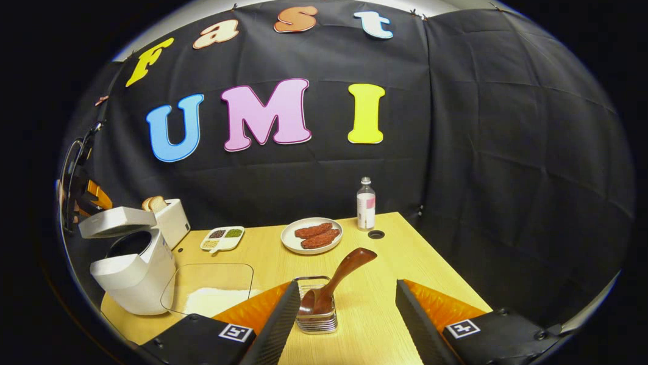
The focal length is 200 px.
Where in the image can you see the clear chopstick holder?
(316, 318)

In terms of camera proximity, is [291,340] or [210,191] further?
[210,191]

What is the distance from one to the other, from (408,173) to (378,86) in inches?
19.36

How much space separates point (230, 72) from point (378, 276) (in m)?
0.978

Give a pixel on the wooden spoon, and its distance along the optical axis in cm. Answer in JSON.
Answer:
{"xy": [338, 279], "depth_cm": 25.7}

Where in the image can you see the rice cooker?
[131, 273]

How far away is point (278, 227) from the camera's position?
711 millimetres

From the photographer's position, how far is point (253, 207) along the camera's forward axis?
2.646 ft

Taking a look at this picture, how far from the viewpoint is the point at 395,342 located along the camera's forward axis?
207mm

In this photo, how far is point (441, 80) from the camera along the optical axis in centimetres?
71.6

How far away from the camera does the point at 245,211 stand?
80.5cm

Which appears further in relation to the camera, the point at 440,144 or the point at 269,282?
the point at 440,144

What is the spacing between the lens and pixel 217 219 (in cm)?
79.1

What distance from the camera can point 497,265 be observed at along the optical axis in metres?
0.496

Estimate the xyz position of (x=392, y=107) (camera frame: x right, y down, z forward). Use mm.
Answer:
(298, -393, 795)

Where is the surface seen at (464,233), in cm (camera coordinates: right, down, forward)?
(62.9, 25.0, 68.6)

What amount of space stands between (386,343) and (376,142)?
2.658 ft

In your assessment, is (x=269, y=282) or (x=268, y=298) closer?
(x=268, y=298)

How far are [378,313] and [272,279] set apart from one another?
27.2 cm

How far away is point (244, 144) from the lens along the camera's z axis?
0.738m
